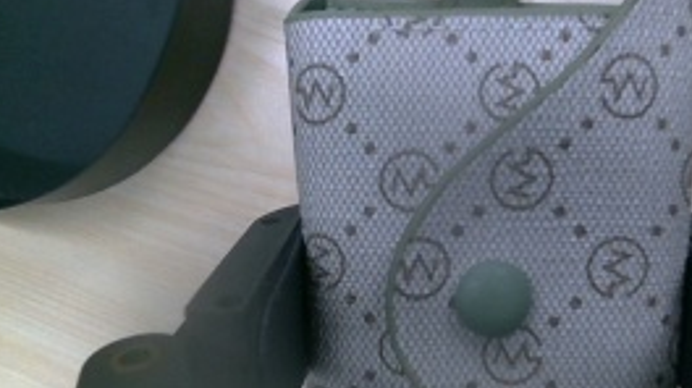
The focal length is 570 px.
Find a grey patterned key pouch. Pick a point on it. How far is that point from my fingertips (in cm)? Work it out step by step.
Where the fingertips would meet: at (474, 242), depth ≈ 11.2 cm
Grey patterned key pouch: at (494, 114), depth ≈ 7.5 cm
Forward = object depth − fingertip depth = 7.5 − 11.2 = -3.7 cm
Right of the fingertips ≈ 0.0 cm
Down from the fingertips ≈ -1.9 cm
Total distance = √(forward² + right² + down²) = √((-3.7)² + 0.0² + (-1.9)²) = 4.2 cm
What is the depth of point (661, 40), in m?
0.072
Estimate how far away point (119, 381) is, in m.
0.061
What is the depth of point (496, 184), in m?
0.075
